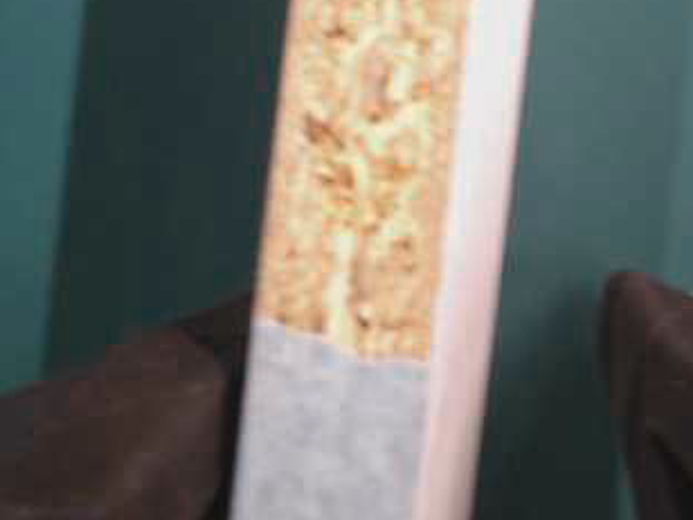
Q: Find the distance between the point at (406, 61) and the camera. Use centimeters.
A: 10.8 cm.
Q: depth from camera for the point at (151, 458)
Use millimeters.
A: 91 mm or so.
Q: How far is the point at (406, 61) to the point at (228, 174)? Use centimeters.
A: 6.6 cm or so.
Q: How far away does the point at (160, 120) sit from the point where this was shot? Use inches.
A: 6.8 in.
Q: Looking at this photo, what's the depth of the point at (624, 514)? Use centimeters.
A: That's 15.9 cm.
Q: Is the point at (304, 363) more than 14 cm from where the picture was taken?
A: No.
